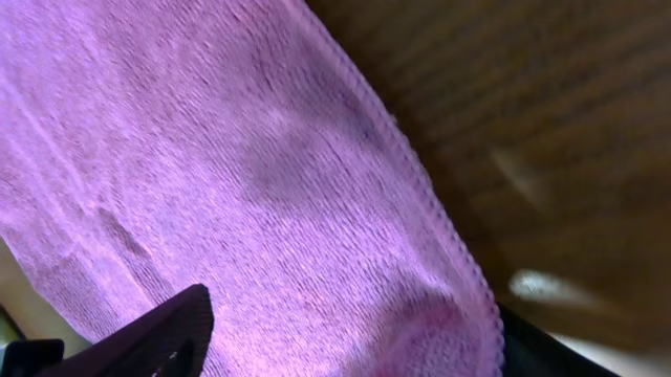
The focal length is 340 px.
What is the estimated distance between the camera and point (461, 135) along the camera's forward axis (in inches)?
3.05

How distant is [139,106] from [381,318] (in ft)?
0.385

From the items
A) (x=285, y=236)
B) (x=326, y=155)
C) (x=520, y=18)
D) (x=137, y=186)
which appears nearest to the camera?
(x=520, y=18)

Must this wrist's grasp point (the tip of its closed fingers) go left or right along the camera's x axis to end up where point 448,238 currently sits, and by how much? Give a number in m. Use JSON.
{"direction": "right", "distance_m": 0.028}

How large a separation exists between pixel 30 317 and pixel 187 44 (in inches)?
16.34

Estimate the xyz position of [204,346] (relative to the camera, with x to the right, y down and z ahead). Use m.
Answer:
(-0.034, 0.043, 0.091)

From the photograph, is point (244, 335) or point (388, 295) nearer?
point (388, 295)

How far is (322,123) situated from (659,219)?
7.5cm

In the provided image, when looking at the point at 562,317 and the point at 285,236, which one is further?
the point at 285,236

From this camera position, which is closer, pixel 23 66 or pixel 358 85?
pixel 358 85

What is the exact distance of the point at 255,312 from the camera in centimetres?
14.1

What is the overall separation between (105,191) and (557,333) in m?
0.194

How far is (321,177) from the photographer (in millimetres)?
98

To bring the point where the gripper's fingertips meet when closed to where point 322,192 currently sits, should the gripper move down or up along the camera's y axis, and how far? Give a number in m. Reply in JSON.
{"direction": "up", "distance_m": 0.033}

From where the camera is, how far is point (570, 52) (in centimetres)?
6.2

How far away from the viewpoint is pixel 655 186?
64mm

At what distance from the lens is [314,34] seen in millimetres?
82

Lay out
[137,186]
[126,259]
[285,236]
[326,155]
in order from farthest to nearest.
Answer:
[126,259], [137,186], [285,236], [326,155]

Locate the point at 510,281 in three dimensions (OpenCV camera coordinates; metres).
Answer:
(0.045, 0.024, 0.085)

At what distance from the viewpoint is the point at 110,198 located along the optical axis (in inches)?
6.61

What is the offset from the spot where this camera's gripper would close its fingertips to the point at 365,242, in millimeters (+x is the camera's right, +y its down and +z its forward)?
(10, -19, 4)

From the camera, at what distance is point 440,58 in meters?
0.073

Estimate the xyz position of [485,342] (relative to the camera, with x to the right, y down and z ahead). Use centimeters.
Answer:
(3.6, 3.6, 7.8)

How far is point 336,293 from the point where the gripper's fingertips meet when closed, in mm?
18

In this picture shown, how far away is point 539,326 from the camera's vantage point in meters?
0.086
